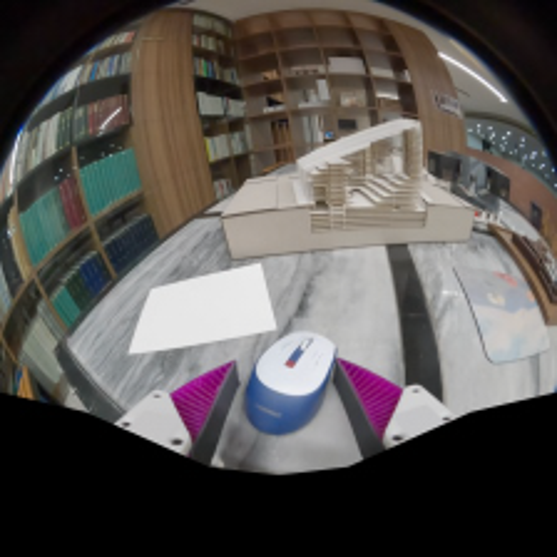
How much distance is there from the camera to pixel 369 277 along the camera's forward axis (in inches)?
12.13

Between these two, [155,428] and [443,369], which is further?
[443,369]

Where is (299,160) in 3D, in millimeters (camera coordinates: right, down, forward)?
(44, -253, 419)

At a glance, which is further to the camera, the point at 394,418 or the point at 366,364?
the point at 366,364

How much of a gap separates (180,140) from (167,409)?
6.029 feet

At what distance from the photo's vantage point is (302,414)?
13.3 cm

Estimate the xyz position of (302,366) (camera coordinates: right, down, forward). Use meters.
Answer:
(0.017, 0.065, 0.149)

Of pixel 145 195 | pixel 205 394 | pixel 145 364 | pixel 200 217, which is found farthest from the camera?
pixel 145 195

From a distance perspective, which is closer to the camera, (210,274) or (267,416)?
(267,416)

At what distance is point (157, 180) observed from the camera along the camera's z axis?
121.8cm

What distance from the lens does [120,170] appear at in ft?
3.041

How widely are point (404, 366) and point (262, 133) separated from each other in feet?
11.214

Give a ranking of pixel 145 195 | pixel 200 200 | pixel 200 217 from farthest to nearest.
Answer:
pixel 200 200
pixel 145 195
pixel 200 217

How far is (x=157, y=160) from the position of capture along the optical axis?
117.2 cm

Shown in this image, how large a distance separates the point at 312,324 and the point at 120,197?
4.445ft

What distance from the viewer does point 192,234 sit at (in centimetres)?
53.8

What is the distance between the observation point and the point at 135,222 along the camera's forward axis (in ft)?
3.563

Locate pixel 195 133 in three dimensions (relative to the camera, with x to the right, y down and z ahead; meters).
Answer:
(-0.718, -1.243, 1.451)

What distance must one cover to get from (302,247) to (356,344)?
0.209 metres

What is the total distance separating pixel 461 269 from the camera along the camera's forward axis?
0.943 feet

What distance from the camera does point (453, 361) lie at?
0.544 feet

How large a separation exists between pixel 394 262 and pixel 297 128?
2925 millimetres

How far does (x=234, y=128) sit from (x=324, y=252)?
9.269ft
